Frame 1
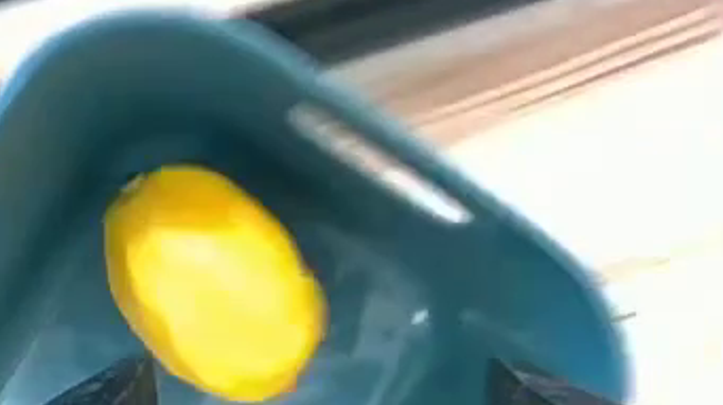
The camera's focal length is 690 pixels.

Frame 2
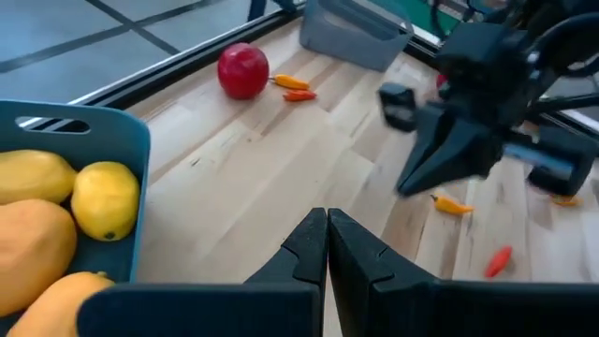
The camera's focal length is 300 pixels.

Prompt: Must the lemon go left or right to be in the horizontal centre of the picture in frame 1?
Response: right

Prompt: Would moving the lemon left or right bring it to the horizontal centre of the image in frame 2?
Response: right

